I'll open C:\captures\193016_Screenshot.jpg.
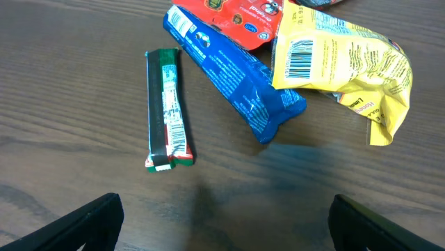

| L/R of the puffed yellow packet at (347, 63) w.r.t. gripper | right |
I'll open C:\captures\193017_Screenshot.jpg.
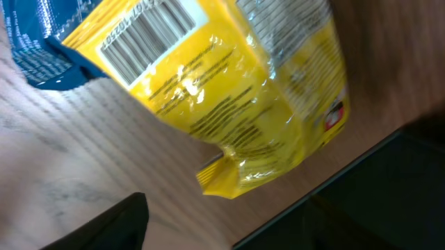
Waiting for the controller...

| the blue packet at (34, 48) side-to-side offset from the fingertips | 8 cm to the left |
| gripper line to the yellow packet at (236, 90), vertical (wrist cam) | 5 cm up |
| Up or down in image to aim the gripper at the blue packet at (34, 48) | up |
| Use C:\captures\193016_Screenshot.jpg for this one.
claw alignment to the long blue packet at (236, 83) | 1 cm to the right and 2 cm up |
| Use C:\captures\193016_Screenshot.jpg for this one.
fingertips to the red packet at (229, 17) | 1 cm to the right, 7 cm up and 17 cm forward |
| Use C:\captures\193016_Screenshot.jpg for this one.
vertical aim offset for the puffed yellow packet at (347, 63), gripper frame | 4 cm up |
